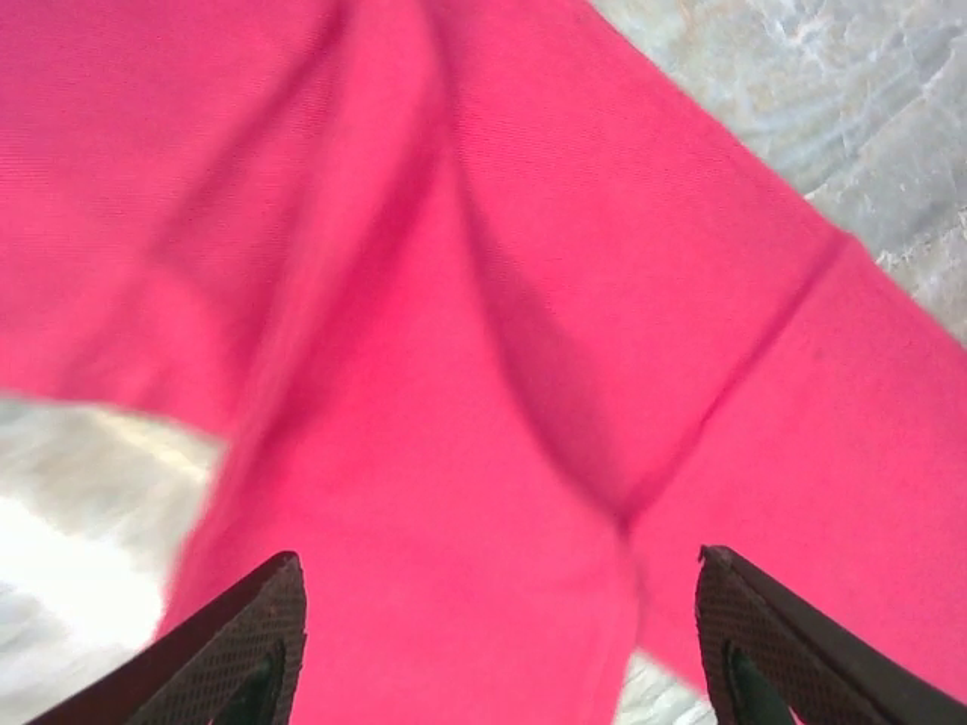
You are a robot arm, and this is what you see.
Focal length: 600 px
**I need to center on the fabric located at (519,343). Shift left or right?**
right

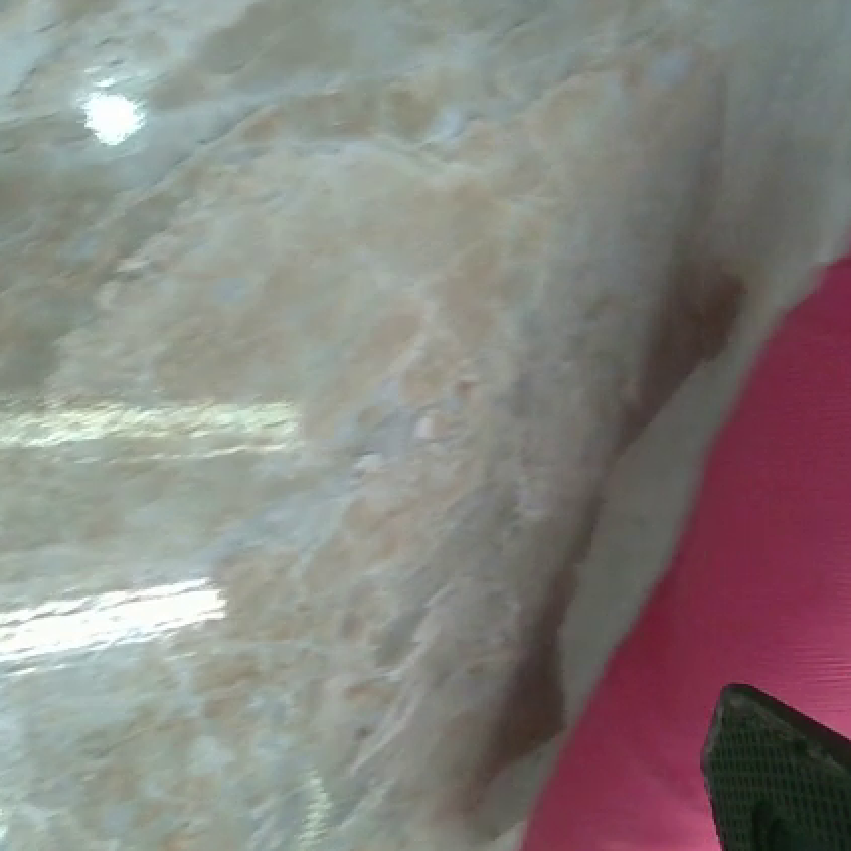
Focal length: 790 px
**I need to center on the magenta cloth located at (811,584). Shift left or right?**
right

